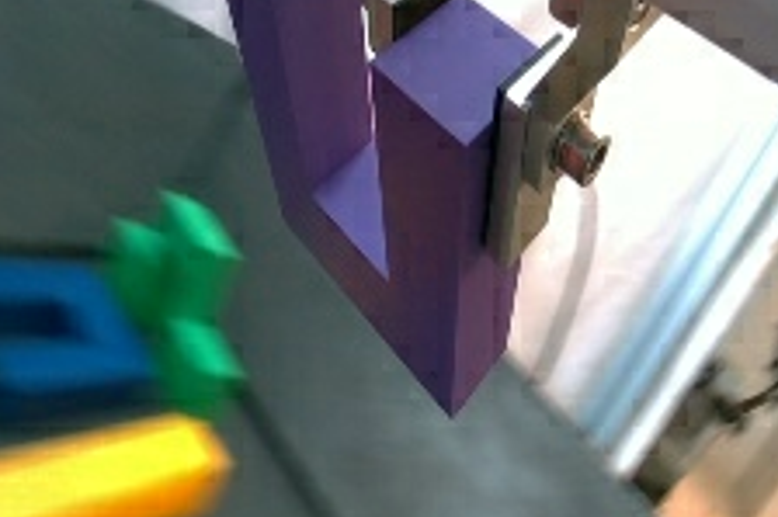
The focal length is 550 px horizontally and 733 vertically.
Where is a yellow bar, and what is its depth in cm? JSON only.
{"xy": [64, 504], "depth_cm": 29.5}
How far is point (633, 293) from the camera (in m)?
0.616
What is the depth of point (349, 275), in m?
0.200
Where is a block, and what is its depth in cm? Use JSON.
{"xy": [64, 345], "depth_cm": 37.9}
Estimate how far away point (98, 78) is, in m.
0.514
